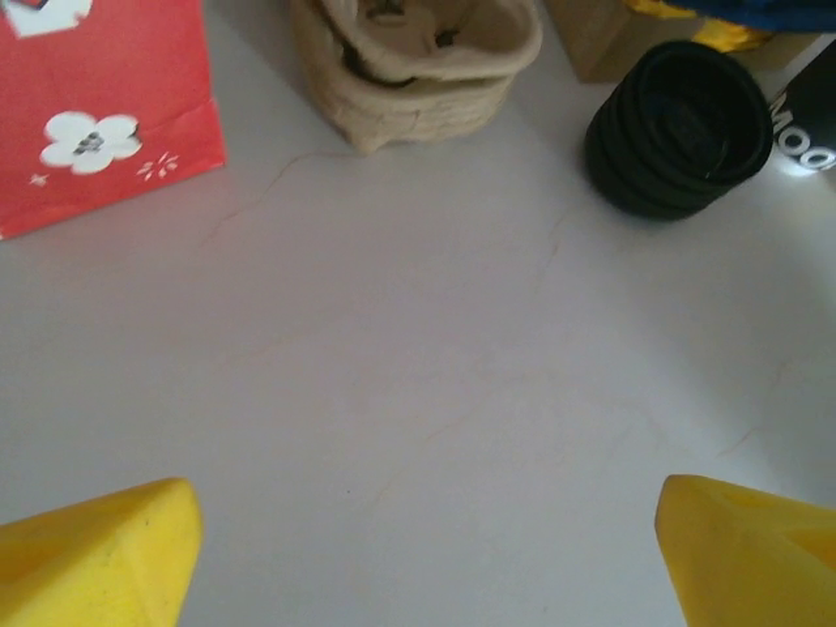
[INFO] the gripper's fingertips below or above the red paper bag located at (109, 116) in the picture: below
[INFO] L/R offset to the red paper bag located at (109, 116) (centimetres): 12.1 to the left
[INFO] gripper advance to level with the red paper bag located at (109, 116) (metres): 0.137
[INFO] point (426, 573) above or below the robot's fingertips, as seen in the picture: below
